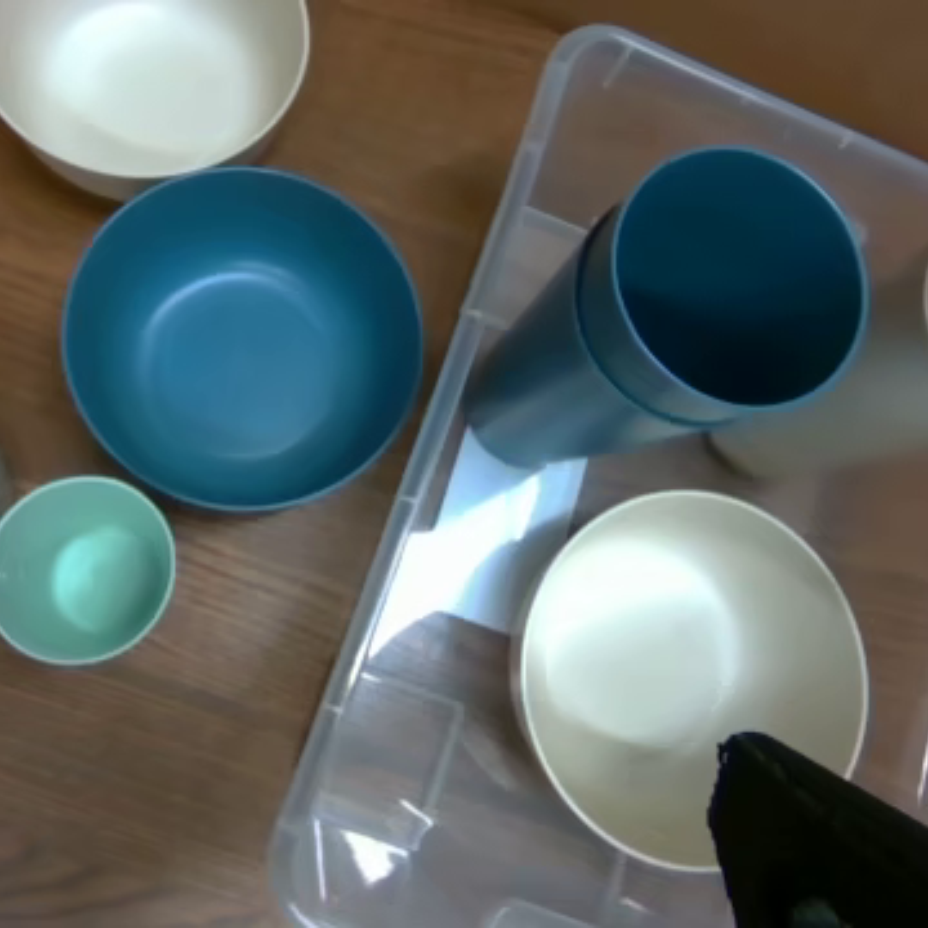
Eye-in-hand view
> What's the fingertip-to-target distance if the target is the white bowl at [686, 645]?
My estimate: 408 mm.
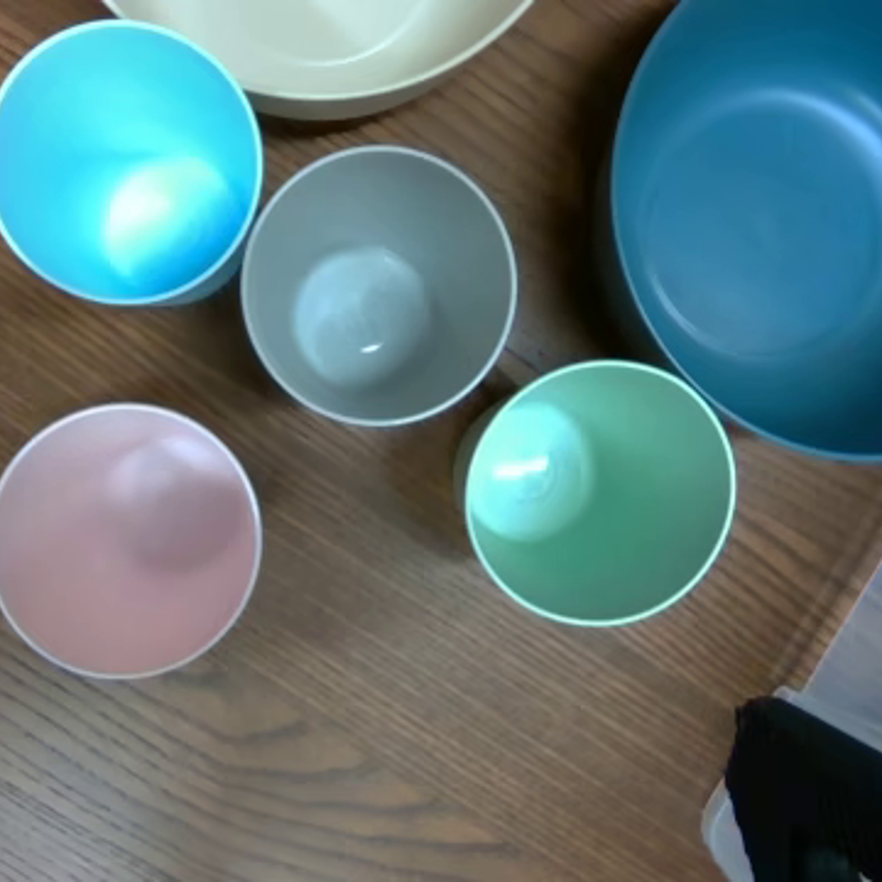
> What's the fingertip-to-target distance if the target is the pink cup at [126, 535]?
My estimate: 215 mm.
